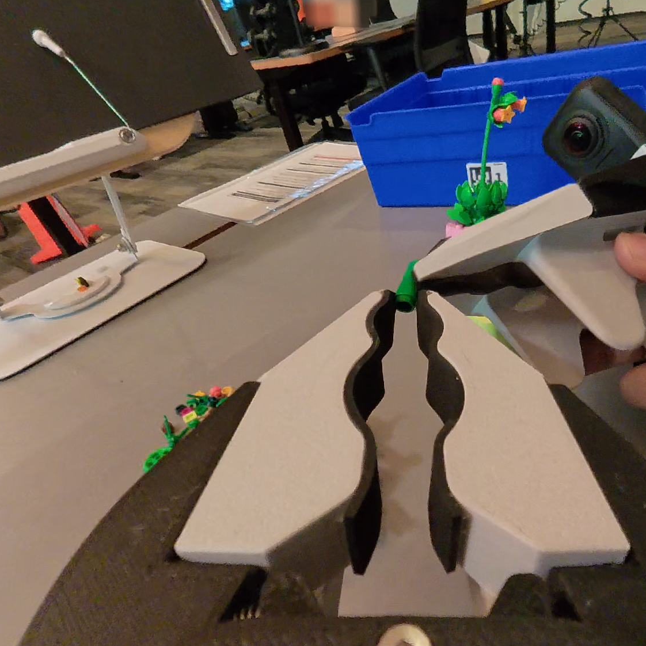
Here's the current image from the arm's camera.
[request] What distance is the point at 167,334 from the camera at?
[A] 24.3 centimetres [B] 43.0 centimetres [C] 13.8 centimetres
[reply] [B] 43.0 centimetres
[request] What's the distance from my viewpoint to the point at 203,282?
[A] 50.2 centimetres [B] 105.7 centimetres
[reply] [A] 50.2 centimetres
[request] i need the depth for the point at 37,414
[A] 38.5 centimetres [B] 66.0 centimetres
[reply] [A] 38.5 centimetres
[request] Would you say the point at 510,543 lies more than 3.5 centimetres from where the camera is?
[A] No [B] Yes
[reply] [B] Yes
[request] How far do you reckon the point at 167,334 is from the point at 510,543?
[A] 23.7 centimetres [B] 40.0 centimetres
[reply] [B] 40.0 centimetres
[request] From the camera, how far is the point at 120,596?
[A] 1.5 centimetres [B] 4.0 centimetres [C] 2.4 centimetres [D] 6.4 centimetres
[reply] [D] 6.4 centimetres
